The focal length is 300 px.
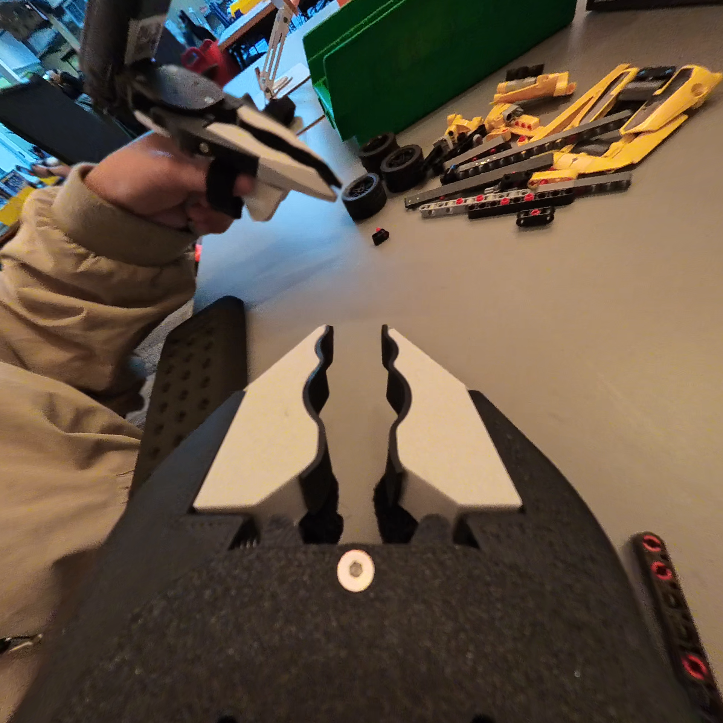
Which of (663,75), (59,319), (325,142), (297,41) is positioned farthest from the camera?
(297,41)

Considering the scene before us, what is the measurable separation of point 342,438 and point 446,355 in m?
0.085

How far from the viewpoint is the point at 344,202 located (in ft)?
1.010

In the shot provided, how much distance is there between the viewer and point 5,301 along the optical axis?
0.842 feet

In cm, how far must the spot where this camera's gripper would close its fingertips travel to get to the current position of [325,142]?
45.9

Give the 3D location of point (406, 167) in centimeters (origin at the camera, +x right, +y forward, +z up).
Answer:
(4.4, 29.1, 18.7)

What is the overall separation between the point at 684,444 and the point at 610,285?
0.300 ft

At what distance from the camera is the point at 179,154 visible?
0.762 feet

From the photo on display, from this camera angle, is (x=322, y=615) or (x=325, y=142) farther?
(x=325, y=142)

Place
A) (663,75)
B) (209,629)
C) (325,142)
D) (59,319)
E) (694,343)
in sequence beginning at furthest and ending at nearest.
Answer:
1. (325,142)
2. (59,319)
3. (663,75)
4. (694,343)
5. (209,629)

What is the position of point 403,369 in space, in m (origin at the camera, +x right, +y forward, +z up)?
(0.014, 0.104, -0.003)

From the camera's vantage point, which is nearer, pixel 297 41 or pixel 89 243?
pixel 89 243

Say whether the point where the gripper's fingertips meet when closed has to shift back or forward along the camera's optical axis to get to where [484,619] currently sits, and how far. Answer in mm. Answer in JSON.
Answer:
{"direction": "back", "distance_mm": 108}

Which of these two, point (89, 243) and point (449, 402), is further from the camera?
point (89, 243)

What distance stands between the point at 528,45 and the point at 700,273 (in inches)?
14.39

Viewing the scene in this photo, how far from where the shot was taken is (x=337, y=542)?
6.40 inches

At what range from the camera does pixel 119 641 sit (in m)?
0.042

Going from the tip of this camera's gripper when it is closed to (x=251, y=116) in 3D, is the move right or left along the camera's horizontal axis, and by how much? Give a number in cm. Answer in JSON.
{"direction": "left", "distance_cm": 9.1}

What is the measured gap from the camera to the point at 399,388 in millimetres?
101

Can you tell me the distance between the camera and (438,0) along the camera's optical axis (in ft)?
0.962

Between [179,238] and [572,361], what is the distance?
1.065ft

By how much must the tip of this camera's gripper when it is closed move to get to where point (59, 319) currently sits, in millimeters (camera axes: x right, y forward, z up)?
(-265, 114, 22)

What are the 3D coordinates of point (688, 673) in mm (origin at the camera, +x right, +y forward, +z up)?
(99, 92, -94)

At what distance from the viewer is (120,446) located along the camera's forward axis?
268 mm

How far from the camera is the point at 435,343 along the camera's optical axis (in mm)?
201

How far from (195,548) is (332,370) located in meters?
0.174

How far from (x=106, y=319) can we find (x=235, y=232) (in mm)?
226
